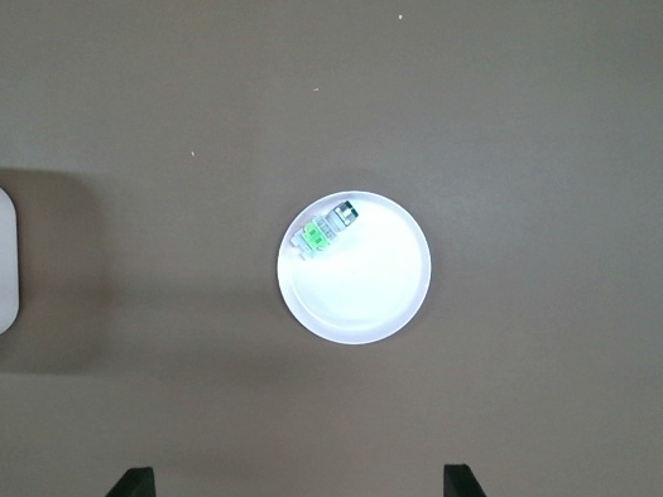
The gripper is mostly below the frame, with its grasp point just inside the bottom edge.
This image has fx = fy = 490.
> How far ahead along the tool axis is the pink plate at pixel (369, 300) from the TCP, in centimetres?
~44.4 centimetres
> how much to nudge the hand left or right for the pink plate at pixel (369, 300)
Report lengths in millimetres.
Right: 61 millimetres
